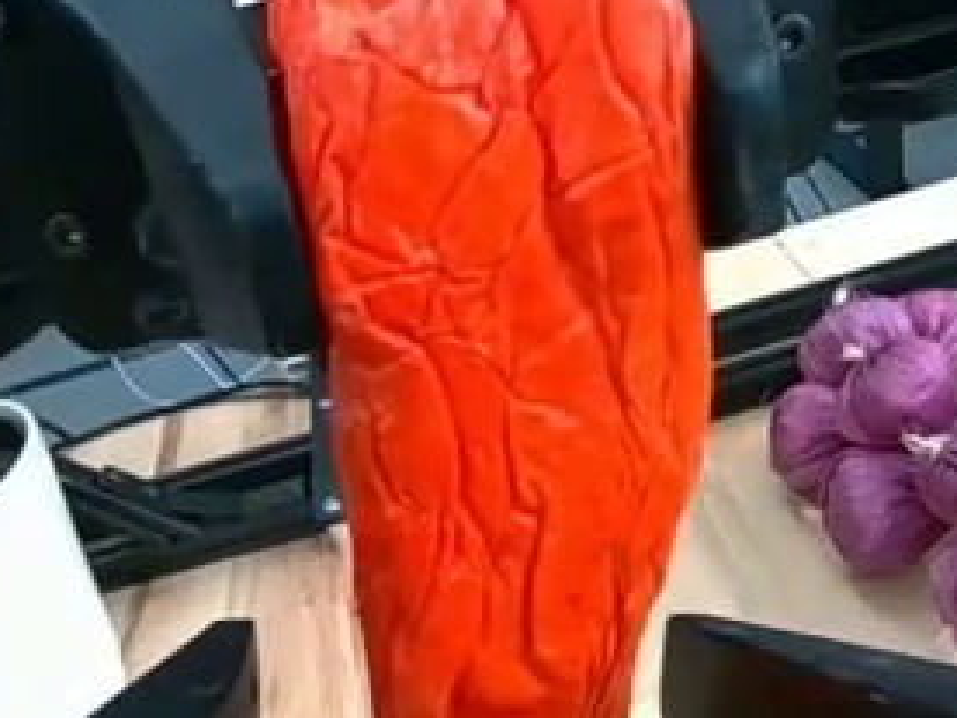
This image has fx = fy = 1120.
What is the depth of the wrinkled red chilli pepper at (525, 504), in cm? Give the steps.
True span ≈ 2.6 cm
Edges: (353, 524), (690, 486)
Span in the image = √((690 - 353)² + (524 - 486)²) = 339 px
Depth = focal length · true span / span in the image = 1120 · 2.6 / 339 = 8.6 cm
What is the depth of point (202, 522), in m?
0.602
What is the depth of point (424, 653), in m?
0.089
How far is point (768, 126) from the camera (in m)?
0.084
